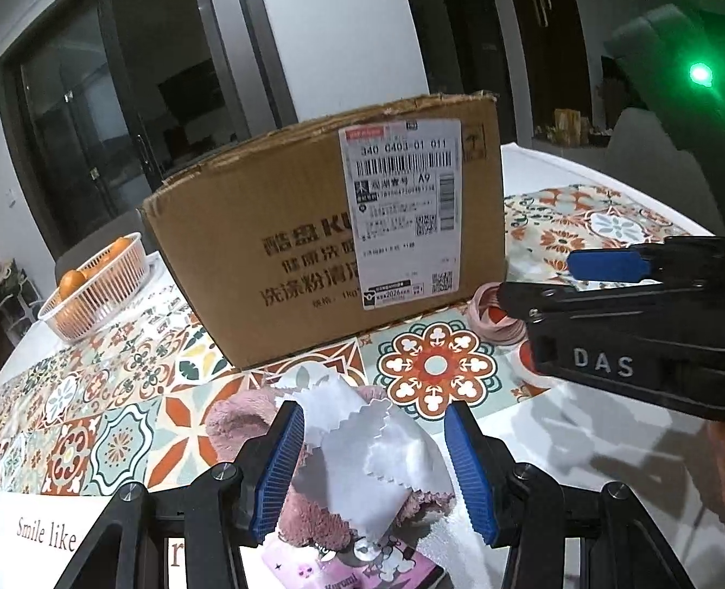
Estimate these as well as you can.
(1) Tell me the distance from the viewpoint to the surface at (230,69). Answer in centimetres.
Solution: 124.8 centimetres
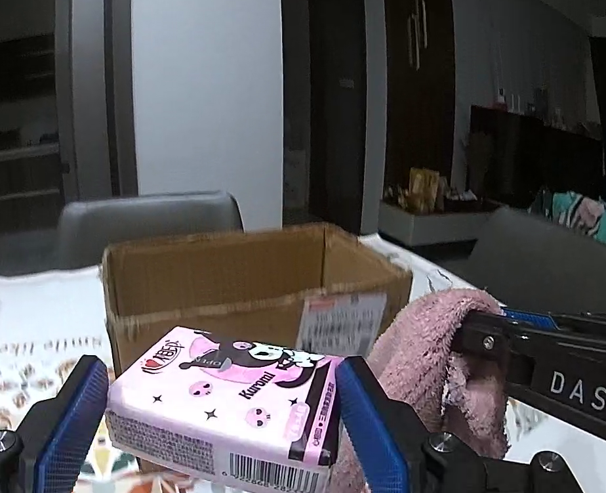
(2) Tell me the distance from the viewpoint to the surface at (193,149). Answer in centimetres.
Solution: 145.2 centimetres
